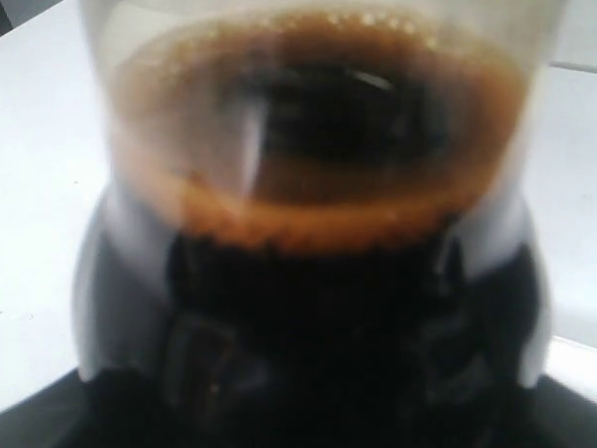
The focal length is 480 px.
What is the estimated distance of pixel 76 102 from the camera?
445 mm

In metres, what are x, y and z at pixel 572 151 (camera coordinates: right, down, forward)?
(0.190, -0.050, 0.335)

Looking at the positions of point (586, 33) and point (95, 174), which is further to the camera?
point (586, 33)

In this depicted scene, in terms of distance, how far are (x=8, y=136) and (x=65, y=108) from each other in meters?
0.054

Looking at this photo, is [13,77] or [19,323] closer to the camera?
[19,323]

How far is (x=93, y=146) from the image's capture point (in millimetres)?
398

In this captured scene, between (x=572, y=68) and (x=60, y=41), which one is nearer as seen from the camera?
(x=572, y=68)

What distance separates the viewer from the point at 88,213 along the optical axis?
343 mm

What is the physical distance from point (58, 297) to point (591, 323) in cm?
29.3

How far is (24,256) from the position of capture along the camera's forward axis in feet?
1.045

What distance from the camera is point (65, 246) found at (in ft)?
1.061

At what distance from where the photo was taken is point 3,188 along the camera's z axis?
36.5 centimetres

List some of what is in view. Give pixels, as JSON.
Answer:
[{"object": "bottle", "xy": [323, 167]}]

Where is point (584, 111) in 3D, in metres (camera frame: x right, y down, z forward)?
(0.219, -0.086, 0.368)

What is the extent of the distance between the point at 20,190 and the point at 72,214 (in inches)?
2.13

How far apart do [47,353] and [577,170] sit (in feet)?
1.128

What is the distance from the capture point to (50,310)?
0.950 ft

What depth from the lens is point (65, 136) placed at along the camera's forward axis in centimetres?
40.8
